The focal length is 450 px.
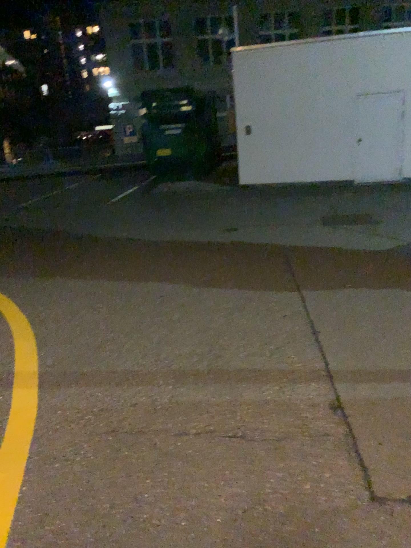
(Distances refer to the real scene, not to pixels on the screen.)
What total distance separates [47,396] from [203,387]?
3.20ft

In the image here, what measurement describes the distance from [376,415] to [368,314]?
1437mm

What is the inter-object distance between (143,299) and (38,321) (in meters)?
0.97

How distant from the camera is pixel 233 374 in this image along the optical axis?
113 inches

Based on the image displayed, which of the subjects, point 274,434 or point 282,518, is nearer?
point 282,518

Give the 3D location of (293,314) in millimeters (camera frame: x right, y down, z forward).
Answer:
(740, 389, 3781)

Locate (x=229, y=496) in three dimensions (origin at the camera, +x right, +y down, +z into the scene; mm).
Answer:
(101, 945, 1874)

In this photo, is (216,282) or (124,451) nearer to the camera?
(124,451)

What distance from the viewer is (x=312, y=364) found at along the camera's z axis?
2932 millimetres

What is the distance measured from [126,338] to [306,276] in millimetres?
2128

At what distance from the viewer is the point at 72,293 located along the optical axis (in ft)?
15.8

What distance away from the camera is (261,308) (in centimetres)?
397

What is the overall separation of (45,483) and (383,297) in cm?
307

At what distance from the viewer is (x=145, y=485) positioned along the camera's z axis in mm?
1975

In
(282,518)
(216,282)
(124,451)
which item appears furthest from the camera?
(216,282)

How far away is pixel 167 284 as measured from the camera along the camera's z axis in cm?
484

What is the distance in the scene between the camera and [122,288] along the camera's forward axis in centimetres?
480

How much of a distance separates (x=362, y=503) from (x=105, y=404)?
1496 millimetres

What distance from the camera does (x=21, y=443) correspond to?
93.0 inches

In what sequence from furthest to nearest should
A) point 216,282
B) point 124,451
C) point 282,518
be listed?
1. point 216,282
2. point 124,451
3. point 282,518

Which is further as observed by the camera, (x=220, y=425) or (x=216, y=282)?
(x=216, y=282)

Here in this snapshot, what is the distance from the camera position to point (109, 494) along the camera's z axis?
194 centimetres

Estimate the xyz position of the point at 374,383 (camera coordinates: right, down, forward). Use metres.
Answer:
(0.98, 0.67, 2.62)
